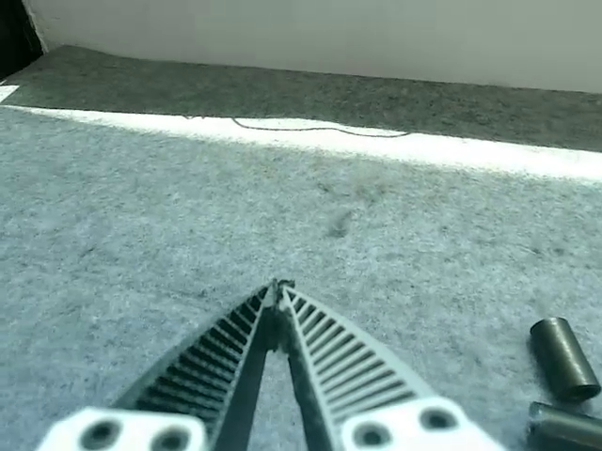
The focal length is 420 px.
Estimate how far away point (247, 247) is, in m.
0.272
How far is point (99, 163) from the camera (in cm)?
35.1
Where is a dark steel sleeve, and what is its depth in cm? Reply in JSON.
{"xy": [574, 382], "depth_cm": 18.4}
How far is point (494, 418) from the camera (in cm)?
18.9
